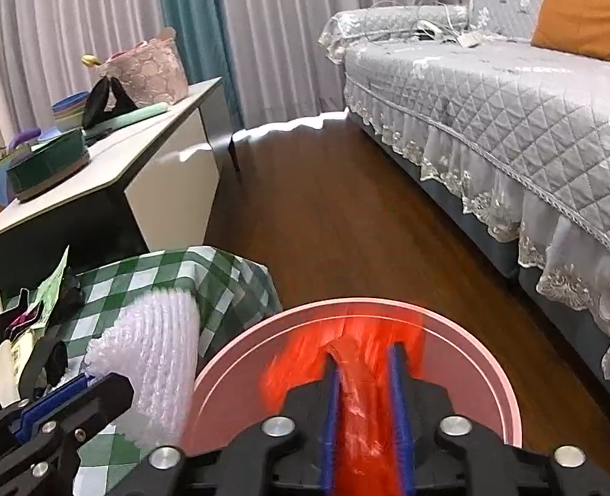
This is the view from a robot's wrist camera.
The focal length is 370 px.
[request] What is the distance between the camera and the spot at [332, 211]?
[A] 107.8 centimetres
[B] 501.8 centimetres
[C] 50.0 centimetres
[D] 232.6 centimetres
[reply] A
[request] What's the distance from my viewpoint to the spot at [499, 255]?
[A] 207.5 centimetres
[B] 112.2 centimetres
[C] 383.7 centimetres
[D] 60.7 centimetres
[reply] D
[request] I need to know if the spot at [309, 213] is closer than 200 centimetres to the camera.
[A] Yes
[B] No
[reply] A
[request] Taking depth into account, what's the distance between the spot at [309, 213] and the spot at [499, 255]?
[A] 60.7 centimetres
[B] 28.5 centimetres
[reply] A
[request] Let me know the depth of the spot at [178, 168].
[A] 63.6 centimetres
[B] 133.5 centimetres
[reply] A
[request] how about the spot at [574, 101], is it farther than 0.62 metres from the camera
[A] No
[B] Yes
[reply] A
